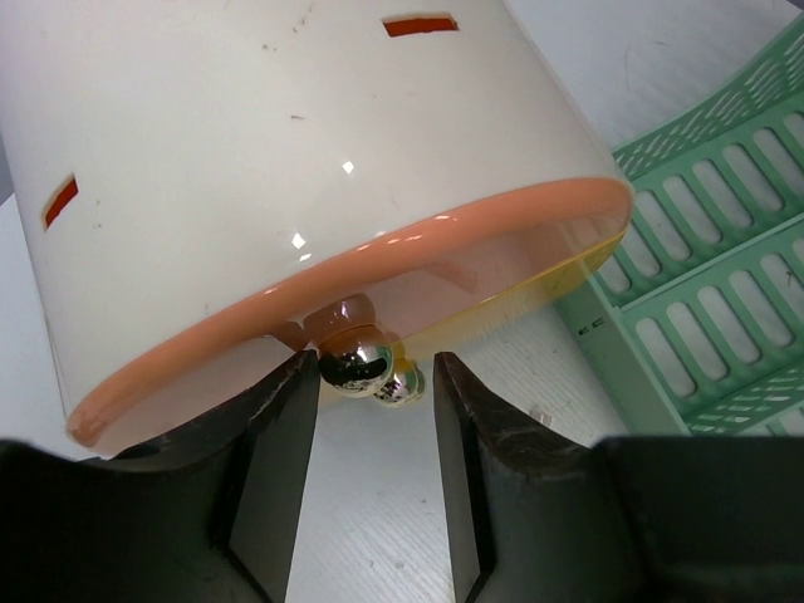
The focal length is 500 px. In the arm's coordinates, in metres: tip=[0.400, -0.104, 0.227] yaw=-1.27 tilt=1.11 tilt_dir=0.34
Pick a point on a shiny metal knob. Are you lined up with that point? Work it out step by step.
Shiny metal knob: at (356, 358)
Where the gripper would land if lowered vertically: (375, 362)
Offset right in the picture ≈ -0.006 m
Offset up in the picture ≈ 0.002 m
Picture right, in the arm's axes = (cos(yaw), sin(yaw)) = (cos(-1.27), sin(-1.27)) = (0.296, -0.955)
Picture up, in the arm's axes = (-sin(yaw), cos(yaw)) = (0.955, 0.296)
Move = offset right × picture right + offset up × picture up = -0.006 × (0.296, -0.955) + 0.002 × (0.955, 0.296) = (0.000, 0.006) m
Target = tip + move = (0.400, -0.104) + (0.000, 0.006) = (0.400, -0.098) m
Distance to move = √(0.000² + 0.006²) = 0.006 m
Lined up (within 0.02 m)? 0.006 < 0.02, so yes
